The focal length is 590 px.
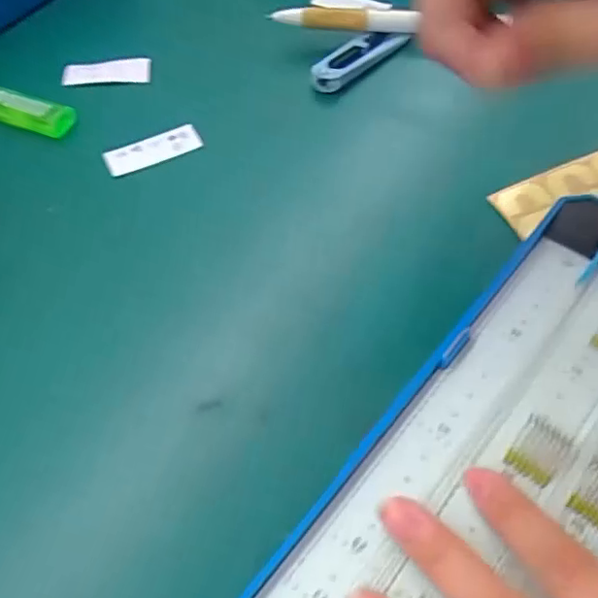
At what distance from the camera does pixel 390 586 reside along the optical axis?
0.601 ft

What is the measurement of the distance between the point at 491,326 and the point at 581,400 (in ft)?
0.138

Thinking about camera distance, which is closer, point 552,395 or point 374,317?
point 552,395

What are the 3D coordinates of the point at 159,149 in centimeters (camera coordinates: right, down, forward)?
(-7.1, -7.6, 30.0)

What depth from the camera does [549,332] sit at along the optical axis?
23.1 cm

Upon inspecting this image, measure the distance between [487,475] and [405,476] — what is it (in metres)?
0.027

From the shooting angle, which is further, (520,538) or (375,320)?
(375,320)

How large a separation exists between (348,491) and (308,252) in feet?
1.195

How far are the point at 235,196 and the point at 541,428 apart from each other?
39.7 centimetres

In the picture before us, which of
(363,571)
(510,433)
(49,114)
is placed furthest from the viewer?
(49,114)

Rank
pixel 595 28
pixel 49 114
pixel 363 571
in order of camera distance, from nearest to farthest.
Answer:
pixel 595 28 < pixel 363 571 < pixel 49 114

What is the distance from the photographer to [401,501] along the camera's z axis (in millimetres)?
188

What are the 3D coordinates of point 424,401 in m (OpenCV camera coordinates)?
(0.047, 0.038, 0.218)

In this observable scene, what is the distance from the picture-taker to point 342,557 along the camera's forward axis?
0.189 meters

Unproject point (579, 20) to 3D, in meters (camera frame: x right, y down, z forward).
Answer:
(0.076, -0.076, 0.160)

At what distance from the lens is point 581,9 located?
16.0 centimetres

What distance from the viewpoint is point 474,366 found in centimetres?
22.5

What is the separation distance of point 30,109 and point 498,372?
261 mm

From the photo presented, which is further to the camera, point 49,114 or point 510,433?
point 49,114

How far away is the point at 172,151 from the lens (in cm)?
29.9

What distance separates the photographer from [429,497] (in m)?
0.199

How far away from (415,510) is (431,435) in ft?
0.106

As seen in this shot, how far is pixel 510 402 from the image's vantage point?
0.216 meters
